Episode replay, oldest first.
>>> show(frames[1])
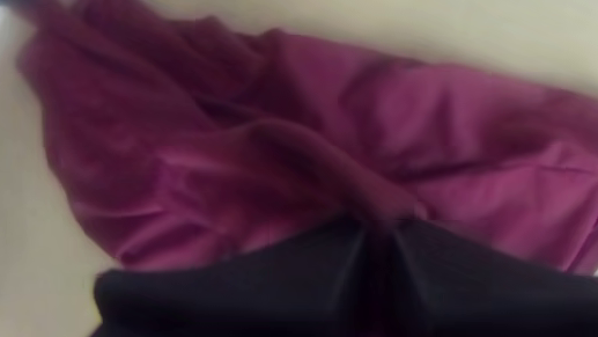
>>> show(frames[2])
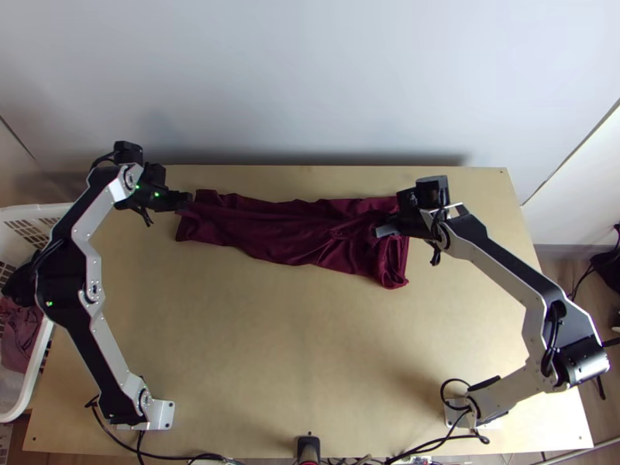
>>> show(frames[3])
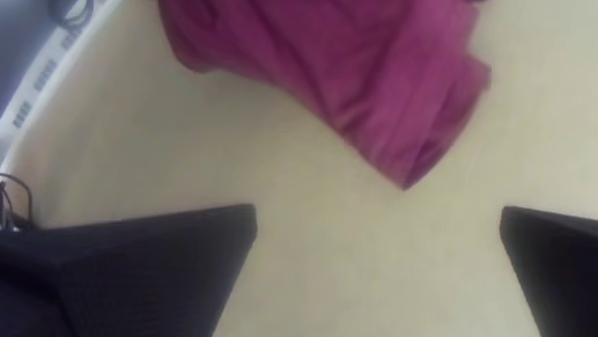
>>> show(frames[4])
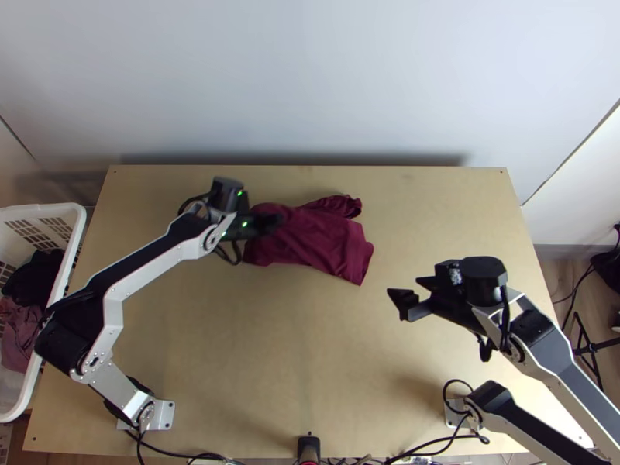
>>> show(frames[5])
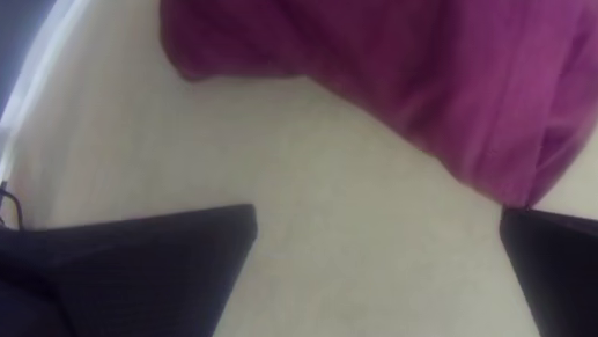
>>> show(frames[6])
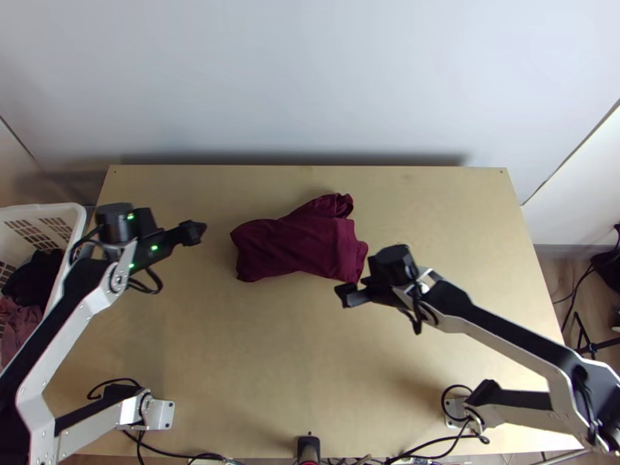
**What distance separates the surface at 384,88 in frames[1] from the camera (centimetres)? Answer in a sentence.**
Looking through the camera, the surface at 384,88 in frames[1] is about 22.6 cm away.

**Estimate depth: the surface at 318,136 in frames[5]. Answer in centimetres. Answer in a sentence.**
The camera is separated from the surface at 318,136 in frames[5] by 23.4 cm.

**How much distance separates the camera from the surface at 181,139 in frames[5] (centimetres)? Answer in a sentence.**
From where the picture was taken, the surface at 181,139 in frames[5] is about 30.7 cm away.

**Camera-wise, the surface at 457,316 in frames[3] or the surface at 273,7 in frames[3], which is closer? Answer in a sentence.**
Out of the surface at 457,316 in frames[3] and the surface at 273,7 in frames[3], closest to the camera is the surface at 457,316 in frames[3].

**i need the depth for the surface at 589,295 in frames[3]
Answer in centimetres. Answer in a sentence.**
The z-distance from the camera to the surface at 589,295 in frames[3] is 5.9 cm.

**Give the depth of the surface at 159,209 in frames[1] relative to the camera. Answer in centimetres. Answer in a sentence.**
The z-distance from the camera to the surface at 159,209 in frames[1] is 22.9 cm.

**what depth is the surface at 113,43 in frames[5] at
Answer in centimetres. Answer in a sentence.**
In camera coordinates, the surface at 113,43 in frames[5] has a depth of 45.7 cm.

